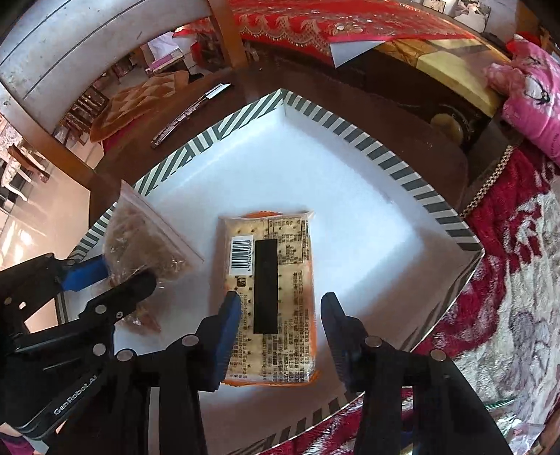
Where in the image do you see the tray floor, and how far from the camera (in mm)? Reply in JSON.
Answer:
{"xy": [283, 183], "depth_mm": 187}

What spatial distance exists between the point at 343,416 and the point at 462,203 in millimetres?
212

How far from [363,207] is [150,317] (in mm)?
184

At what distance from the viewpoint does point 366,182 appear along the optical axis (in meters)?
0.175

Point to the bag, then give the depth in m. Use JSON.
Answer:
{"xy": [142, 249], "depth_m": 0.128}

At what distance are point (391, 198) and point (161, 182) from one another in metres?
0.203

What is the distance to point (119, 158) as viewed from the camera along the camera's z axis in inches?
10.51

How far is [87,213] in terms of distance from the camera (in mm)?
238

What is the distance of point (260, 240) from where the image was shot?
0.482 feet

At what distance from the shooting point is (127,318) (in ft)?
0.422

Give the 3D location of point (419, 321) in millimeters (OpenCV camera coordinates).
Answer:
(86, 57, 111)

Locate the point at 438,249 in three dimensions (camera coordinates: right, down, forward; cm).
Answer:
(11.6, 1.4, 13.6)

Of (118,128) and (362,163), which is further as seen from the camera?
(118,128)

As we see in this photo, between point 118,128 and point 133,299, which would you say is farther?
point 118,128

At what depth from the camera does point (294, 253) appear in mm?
139

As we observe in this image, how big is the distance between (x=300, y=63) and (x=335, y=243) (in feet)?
1.934

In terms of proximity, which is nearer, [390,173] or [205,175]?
[390,173]

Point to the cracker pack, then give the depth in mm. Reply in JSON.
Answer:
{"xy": [272, 294], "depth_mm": 131}

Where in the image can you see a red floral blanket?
(522,278)

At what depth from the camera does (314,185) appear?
0.182 meters

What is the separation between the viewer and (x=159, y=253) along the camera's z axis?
0.131 meters
